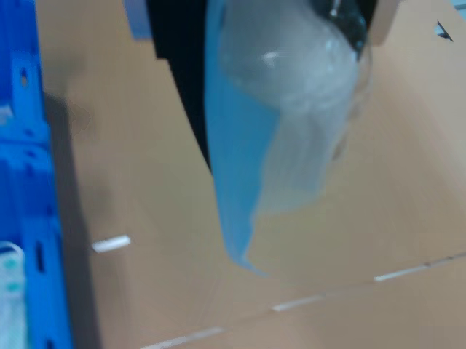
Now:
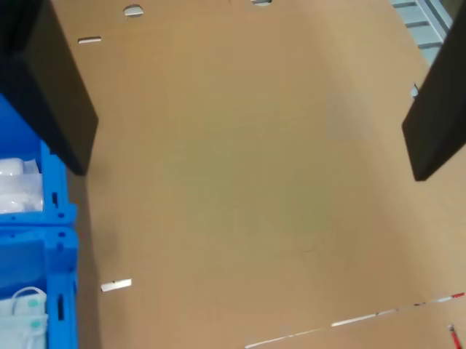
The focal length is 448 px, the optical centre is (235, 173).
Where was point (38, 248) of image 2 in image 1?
[5, 178]
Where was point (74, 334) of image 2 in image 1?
[57, 287]
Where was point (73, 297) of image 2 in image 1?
[55, 244]
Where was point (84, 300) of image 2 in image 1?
[74, 261]
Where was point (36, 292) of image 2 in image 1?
[14, 250]
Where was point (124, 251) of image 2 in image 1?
[120, 204]
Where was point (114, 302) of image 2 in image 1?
[110, 260]
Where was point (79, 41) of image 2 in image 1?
out of view
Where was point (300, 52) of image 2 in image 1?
out of view
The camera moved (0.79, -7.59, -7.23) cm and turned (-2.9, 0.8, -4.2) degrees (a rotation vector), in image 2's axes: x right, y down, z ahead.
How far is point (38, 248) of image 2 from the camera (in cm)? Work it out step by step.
In image 1: (5, 178)
Lens distortion: small
With the camera's turn undone = (5, 178) rotated by (2.9, -0.8, 4.2) degrees = (-2, 138)
Shift in y = 138 − 248 = -110 px
Pixels from centre = 138 − 173 = -35 px
Depth = (focal length × move down − pixels from centre × move ahead) / shift = (448 × (-7.59) − (-35) × (-7.23)) / (-110) = (-3400.32 − 253.05) / (-110) = -3653.37 / (-110) = 33.2 cm
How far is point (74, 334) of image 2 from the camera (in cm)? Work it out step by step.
In image 1: (57, 287)
Lens distortion: small
With the camera's turn undone = (57, 287) rotated by (2.9, -0.8, 4.2) degrees = (45, 250)
Shift in y = 250 − 334 = -84 px
Pixels from centre = 250 − 173 = 77 px
Depth = (focal length × move down − pixels from centre × move ahead) / shift = (448 × (-7.59) − 77 × (-7.23)) / (-84) = (-3400.32 − (-556.71)) / (-84) = -2843.61 / (-84) = 33.9 cm
